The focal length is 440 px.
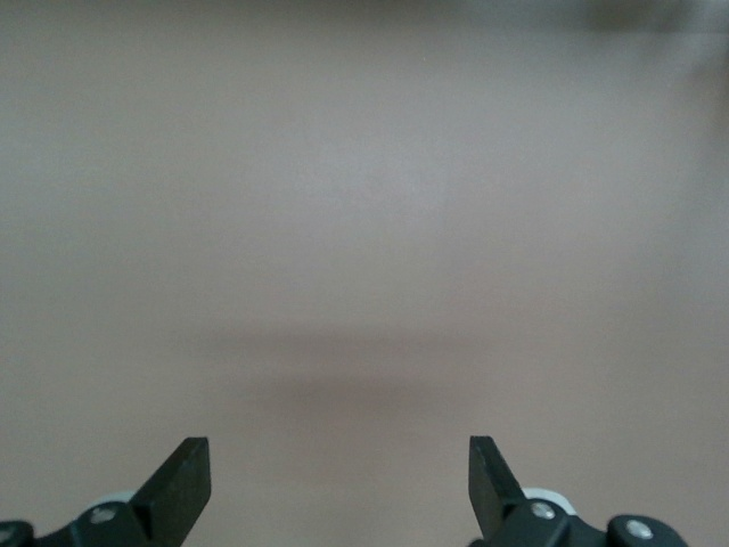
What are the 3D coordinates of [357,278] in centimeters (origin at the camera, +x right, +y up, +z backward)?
(-1.5, 0.0, -60.6)

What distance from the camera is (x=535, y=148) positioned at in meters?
0.595

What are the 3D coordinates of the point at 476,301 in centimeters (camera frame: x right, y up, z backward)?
(15.1, -3.2, -61.3)

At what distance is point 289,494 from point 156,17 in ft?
2.207

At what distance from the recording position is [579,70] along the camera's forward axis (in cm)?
58.6

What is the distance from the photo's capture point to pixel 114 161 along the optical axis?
1.916 feet

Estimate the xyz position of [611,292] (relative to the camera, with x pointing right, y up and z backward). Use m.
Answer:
(0.341, -0.019, -0.616)

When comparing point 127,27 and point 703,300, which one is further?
point 703,300

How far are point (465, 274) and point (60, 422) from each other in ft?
1.980

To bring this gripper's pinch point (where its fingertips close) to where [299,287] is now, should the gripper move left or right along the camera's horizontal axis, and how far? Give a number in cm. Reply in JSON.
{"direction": "left", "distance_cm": 8.4}

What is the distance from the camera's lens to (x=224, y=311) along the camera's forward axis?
1.989ft

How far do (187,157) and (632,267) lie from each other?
629 millimetres

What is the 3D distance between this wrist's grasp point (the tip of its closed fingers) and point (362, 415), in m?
0.479

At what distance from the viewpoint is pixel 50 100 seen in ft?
1.887

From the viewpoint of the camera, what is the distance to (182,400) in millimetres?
616

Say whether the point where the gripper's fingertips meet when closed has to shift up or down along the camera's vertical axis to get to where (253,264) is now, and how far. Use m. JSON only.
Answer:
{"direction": "up", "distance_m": 0.081}

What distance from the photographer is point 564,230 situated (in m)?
0.606

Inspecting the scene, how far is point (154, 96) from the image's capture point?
1.895 feet

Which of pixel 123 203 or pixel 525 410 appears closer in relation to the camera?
pixel 123 203

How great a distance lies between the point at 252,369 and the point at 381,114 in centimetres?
39.0

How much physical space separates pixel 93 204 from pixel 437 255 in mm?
470

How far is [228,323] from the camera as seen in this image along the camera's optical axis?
0.608 meters

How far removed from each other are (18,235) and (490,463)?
2.282ft

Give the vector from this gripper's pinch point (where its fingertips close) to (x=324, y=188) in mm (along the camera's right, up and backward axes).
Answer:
(-49, 183, -430)
